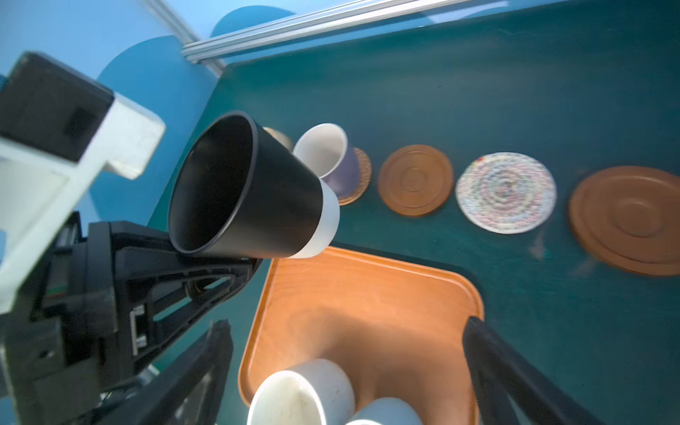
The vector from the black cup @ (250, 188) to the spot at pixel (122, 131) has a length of 5.7 centimetres.
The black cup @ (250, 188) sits 12.7 centimetres from the camera.
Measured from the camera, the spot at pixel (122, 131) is 10.4 centimetres away.
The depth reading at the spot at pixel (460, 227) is 32.0 centimetres.
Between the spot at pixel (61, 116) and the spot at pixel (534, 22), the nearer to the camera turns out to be the spot at pixel (61, 116).
